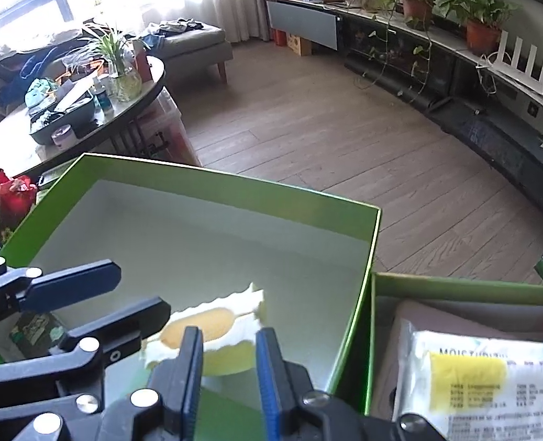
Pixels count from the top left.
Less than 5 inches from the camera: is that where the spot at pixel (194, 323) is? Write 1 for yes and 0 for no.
0
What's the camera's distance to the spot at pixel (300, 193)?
8.0 inches.
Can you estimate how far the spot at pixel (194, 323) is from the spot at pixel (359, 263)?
4.6 inches.
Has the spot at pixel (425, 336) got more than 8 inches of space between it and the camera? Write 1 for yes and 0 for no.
0
